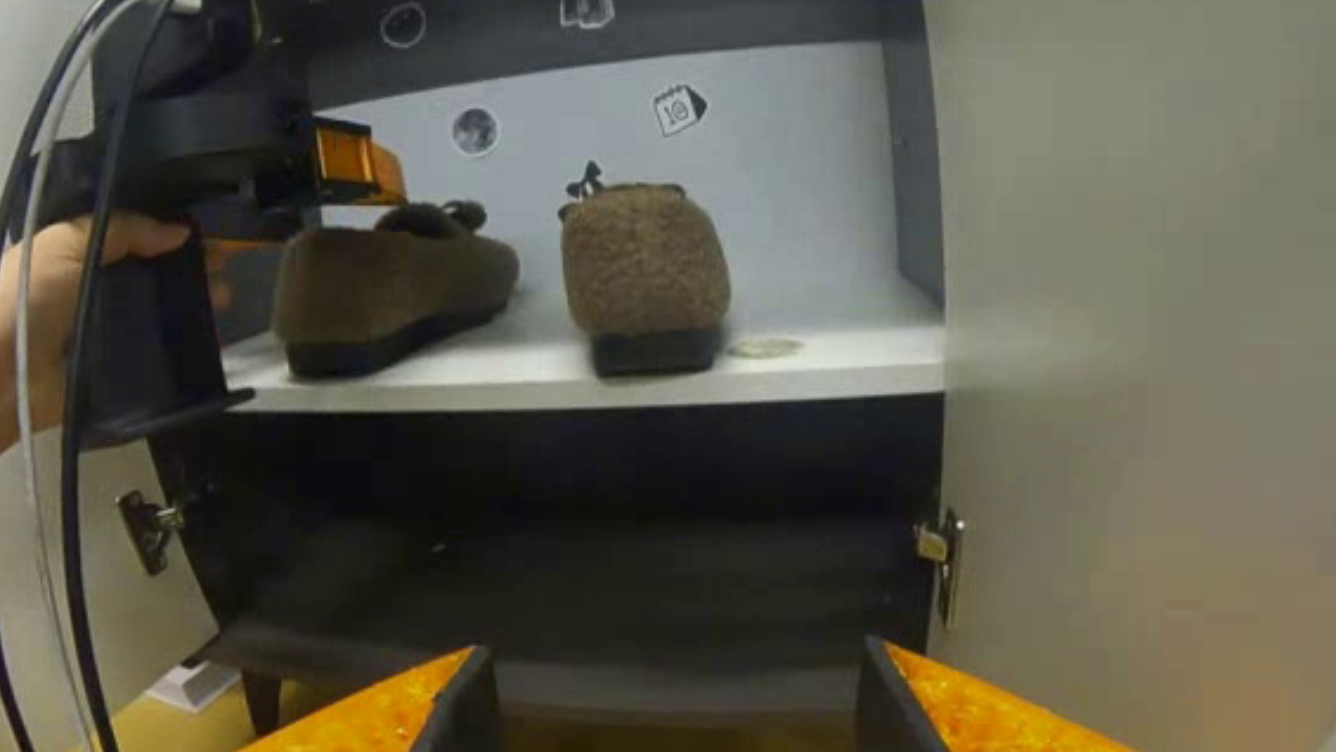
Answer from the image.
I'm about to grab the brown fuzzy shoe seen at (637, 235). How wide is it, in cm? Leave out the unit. 7.2
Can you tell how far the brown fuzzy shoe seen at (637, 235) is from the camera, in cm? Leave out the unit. 31.8
